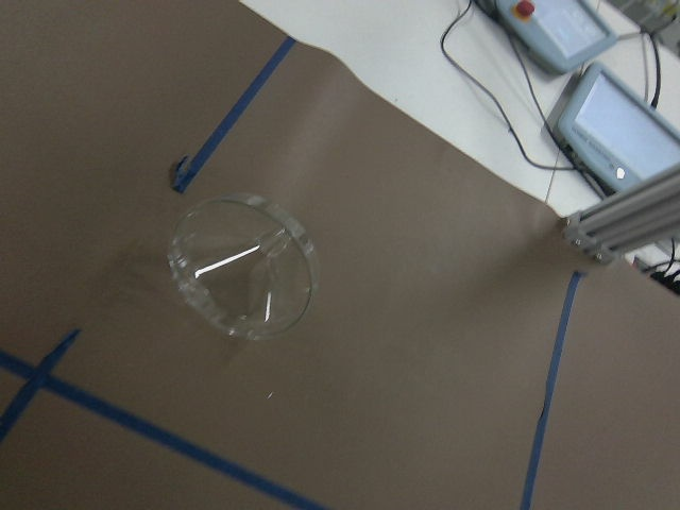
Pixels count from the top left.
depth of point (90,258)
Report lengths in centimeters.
Around 37.2 cm.
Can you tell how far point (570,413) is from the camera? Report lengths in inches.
Around 19.0 in.
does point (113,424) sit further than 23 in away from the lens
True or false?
False.
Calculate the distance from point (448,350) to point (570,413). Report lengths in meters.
Around 0.143 m.
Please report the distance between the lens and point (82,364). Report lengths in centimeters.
Around 34.8 cm.
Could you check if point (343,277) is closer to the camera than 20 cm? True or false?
False.
